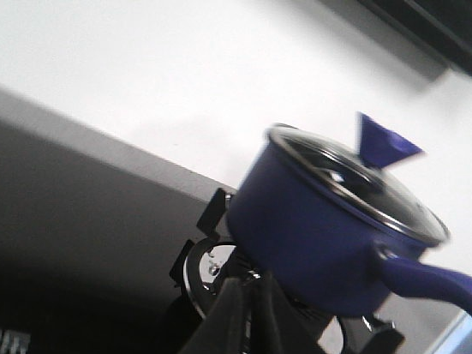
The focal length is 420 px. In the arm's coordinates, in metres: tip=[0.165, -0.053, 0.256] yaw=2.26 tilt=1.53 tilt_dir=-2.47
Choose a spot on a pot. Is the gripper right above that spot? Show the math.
Pot: pixel (319, 232)
Where the gripper would land: below the picture
Error right in the picture ≈ 0.075 m
Error up in the picture ≈ 0.163 m
Picture right, in the arm's axes = (cos(yaw), sin(yaw)) = (cos(2.26), sin(2.26)) = (-0.636, 0.772)
Picture up, in the arm's axes = (-sin(yaw), cos(yaw)) = (-0.772, -0.636)
Move = error right · picture right + error up · picture up = 0.075 · (-0.636, 0.772) + 0.163 · (-0.772, -0.636) = (-0.174, -0.046) m
New position = tip + move = (0.165, -0.053) + (-0.174, -0.046) = (-0.009, -0.099) m
Distance to move = √((-0.174)² + (-0.046)²) = 0.180 m
Lined up (within 0.02 m)? 0.180 ≥ 0.02, so no
